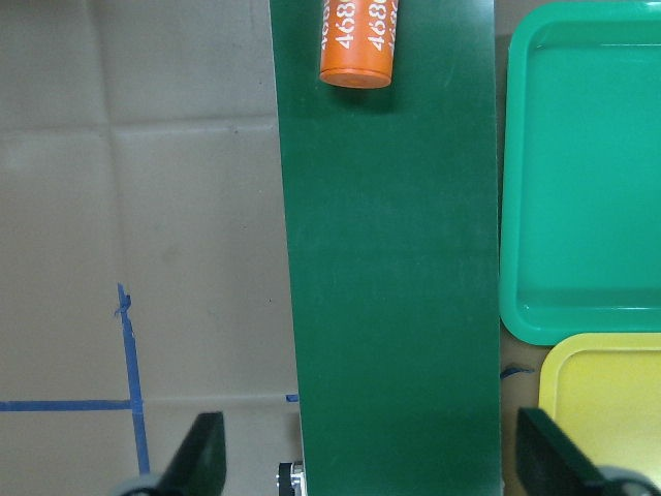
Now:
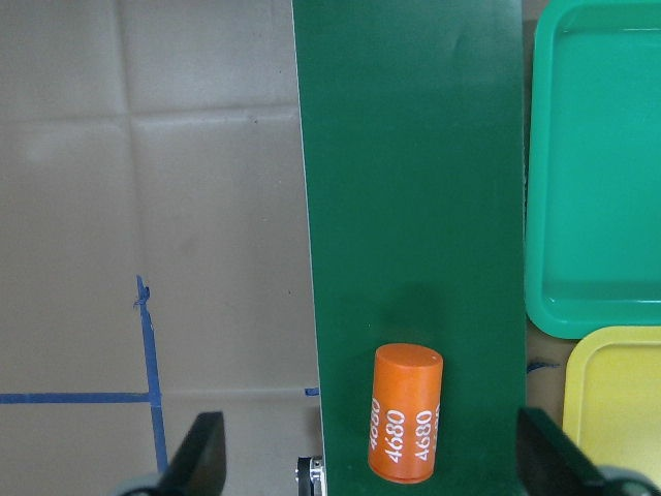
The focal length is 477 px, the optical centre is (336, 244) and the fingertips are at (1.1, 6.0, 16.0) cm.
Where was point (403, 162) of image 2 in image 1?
[379, 170]
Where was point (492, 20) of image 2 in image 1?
[464, 36]
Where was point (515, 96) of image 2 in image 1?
[489, 110]
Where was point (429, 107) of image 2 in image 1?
[404, 118]
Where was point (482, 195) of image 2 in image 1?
[457, 205]
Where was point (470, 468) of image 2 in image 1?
[448, 470]
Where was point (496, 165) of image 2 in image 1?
[470, 176]
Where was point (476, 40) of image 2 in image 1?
[449, 55]
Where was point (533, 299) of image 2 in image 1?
[508, 306]
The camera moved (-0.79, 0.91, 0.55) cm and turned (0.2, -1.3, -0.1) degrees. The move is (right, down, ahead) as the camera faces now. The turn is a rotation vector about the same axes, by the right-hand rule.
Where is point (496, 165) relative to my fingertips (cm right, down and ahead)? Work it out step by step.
In image 1: (470, 176)
Lens distortion: small
With the camera's turn undone = (470, 176) rotated by (-0.2, 1.3, 0.1) degrees = (482, 177)
Parallax in x = 482 - 496 = -14 px
Pixels from centre = 482 - 336 = 146 px
Depth = (focal length * move right - pixels from centre * move ahead) / parallax = (477 * (-0.79) - 146 * 0.55) / (-14) = (-376.83 - 80.3) / (-14) = -457.13 / (-14) = 32.7 cm
Right of the camera = (x - centre x) * depth / focal length = (496 - 336) * 32.7 / 477 = 11.0 cm
Down from the camera = (y - centre y) * depth / focal length = (165 - 244) * 32.7 / 477 = -5.4 cm
Offset = (right, down, depth) - fingertips = (11.0, -5.4, 32.7) - (1.1, 6.0, 16.0) = (9.9, -11.4, 16.7) cm
Is that point where the fingertips would close? no
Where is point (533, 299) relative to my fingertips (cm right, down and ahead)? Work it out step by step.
In image 1: (508, 306)
Lens distortion: small
With the camera's turn undone = (508, 306) rotated by (-0.2, 1.3, 0.1) degrees = (520, 309)
Parallax in x = 520 - 533 = -13 px
Pixels from centre = 520 - 336 = 184 px
Depth = (focal length * move right - pixels from centre * move ahead) / parallax = (477 * (-0.79) - 184 * 0.55) / (-13) = (-376.83 - 101.2) / (-13) = -478.03 / (-13) = 36.8 cm
Right of the camera = (x - centre x) * depth / focal length = (533 - 336) * 36.8 / 477 = 15.2 cm
Down from the camera = (y - centre y) * depth / focal length = (299 - 244) * 36.8 / 477 = 4.2 cm
Offset = (right, down, depth) - fingertips = (15.2, 4.2, 36.8) - (1.1, 6.0, 16.0) = (14.1, -1.8, 20.8) cm
Is that point where the fingertips would close? no
